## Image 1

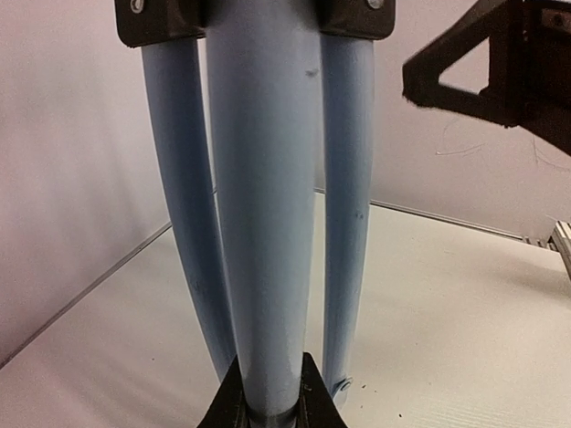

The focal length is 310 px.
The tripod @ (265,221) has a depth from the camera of 1.9 in.
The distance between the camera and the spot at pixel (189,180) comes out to 2.8 in.
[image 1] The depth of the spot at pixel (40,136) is 11.4 in.
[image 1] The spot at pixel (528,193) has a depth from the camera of 19.0 in.
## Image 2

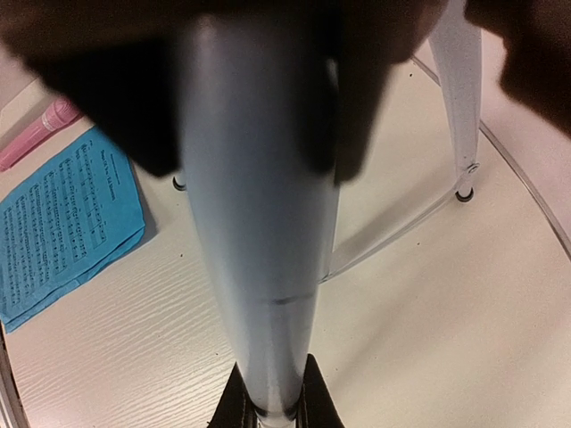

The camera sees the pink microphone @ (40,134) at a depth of 15.3 in.
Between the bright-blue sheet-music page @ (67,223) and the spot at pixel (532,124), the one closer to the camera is the spot at pixel (532,124).
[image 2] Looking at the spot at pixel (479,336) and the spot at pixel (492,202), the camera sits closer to the spot at pixel (479,336).
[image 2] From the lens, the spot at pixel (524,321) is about 9.2 in away.
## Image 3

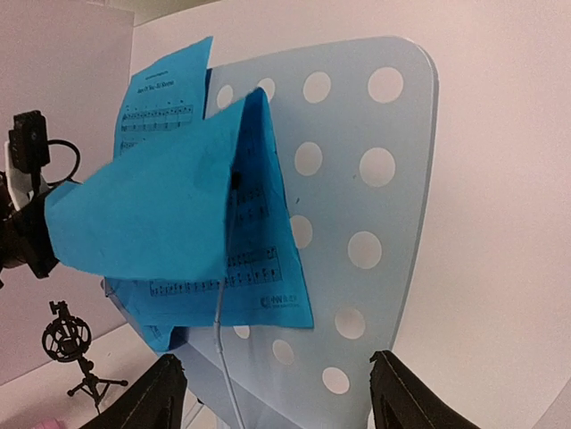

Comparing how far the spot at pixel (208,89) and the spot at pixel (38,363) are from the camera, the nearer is the spot at pixel (208,89).
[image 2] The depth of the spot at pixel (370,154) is 12.4 in.
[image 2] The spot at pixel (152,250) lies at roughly 12.2 in from the camera.
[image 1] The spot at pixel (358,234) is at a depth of 3.7 in.
